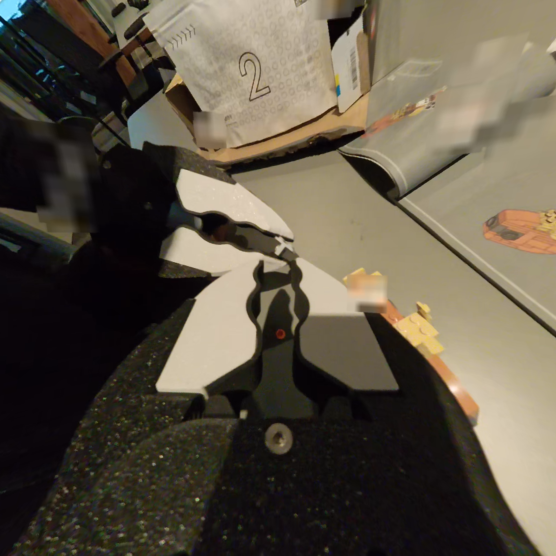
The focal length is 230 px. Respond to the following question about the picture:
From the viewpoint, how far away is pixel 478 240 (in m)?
0.165

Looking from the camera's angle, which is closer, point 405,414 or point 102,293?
point 405,414

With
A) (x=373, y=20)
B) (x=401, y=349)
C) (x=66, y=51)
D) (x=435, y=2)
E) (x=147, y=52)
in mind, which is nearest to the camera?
(x=401, y=349)

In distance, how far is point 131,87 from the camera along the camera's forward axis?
1.690 metres

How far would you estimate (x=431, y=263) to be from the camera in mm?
174

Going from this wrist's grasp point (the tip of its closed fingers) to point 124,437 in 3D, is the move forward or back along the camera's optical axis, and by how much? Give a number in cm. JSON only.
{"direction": "back", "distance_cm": 9.1}

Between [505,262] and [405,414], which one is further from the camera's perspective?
[505,262]

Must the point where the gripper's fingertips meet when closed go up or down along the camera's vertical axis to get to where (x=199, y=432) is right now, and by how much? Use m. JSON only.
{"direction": "down", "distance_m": 0.043}

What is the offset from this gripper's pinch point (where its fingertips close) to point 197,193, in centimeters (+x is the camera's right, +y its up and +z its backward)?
(-5.7, 5.0, -2.1)

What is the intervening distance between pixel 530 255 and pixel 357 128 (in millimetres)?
181

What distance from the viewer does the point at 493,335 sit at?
0.144 metres

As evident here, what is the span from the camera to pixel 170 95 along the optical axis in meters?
0.322

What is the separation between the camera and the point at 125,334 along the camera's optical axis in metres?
0.247

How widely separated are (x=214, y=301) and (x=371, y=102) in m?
0.297

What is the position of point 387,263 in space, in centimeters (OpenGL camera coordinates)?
(8.8, 1.2, -18.7)

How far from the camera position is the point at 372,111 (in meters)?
0.253

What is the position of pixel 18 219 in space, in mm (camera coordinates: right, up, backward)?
(-1928, 433, -1733)

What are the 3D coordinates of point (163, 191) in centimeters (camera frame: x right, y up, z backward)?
(-8.2, 6.2, -16.7)

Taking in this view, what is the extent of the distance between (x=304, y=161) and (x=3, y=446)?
331mm

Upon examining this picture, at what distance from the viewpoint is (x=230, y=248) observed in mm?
165

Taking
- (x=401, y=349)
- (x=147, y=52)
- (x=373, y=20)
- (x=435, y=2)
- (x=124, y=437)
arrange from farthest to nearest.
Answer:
(x=147, y=52) → (x=435, y=2) → (x=373, y=20) → (x=401, y=349) → (x=124, y=437)

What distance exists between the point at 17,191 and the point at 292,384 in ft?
0.635

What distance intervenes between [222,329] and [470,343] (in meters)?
0.157

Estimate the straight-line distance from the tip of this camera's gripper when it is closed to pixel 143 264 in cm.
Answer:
10.3

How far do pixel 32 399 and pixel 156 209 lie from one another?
153 millimetres

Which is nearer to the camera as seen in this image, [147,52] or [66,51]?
[147,52]

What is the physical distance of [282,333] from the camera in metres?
0.199
